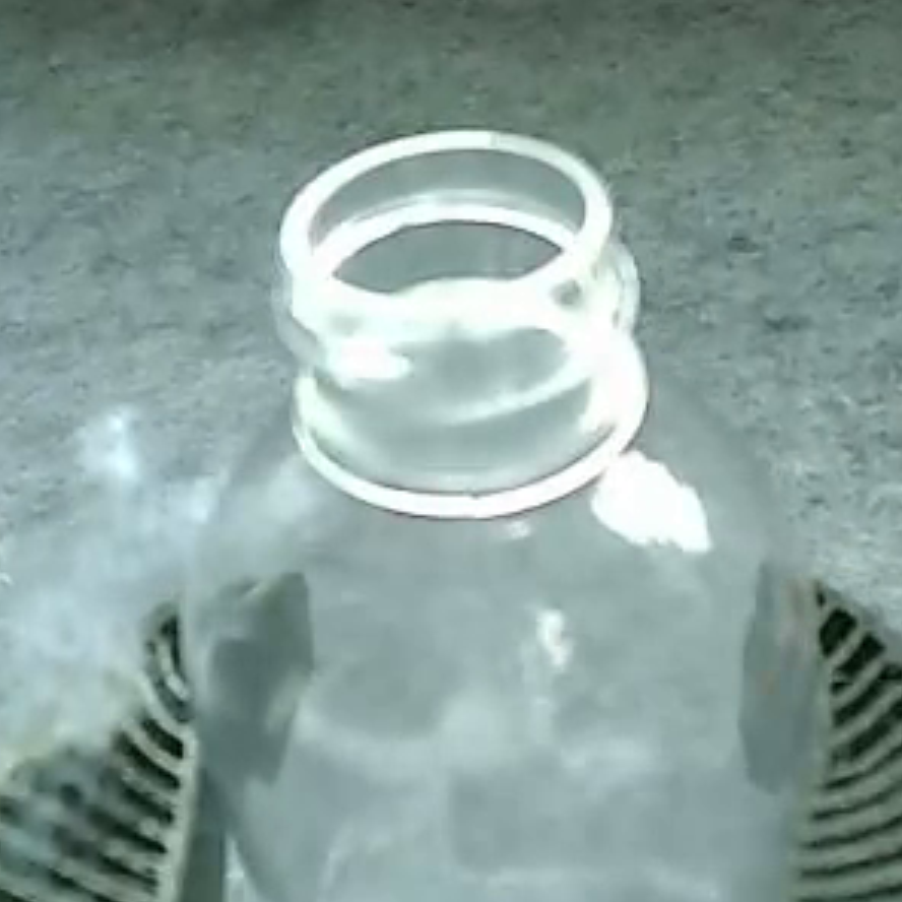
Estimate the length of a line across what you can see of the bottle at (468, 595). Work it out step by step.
Physical size: about 4.9 cm
Edge pixels: (187, 595), (809, 595)
Apparent size = 809 - 187 = 622 px
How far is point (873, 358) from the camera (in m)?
0.268
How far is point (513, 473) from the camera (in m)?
0.093
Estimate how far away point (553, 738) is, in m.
0.097
